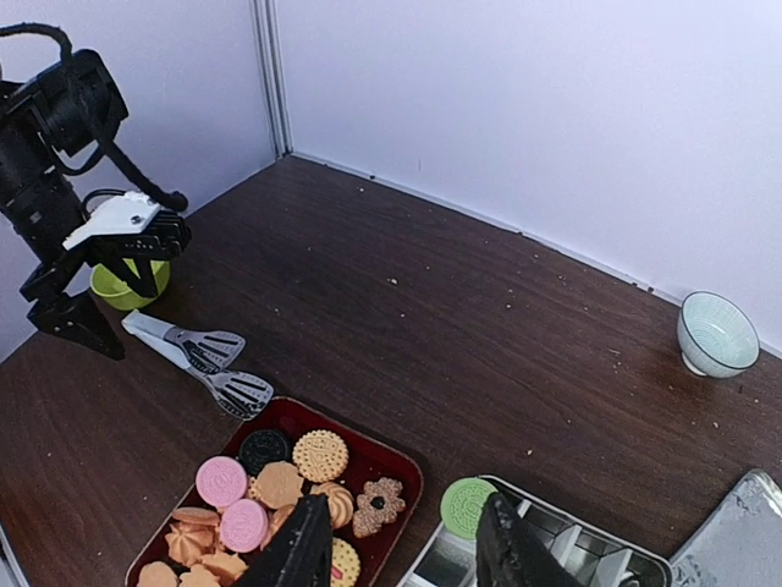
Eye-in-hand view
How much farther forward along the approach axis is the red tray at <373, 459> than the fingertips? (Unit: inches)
7.3 inches forward.
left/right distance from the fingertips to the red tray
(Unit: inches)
Approximately 0.9 inches to the left.
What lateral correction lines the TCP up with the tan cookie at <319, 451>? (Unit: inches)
Close to 2.7 inches to the left.
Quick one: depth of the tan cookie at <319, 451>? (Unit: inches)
It's 12.9 inches away.
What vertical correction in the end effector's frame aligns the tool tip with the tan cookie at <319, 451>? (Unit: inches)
The gripper should go 6.6 inches down.
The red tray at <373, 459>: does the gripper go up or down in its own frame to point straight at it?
Go down.
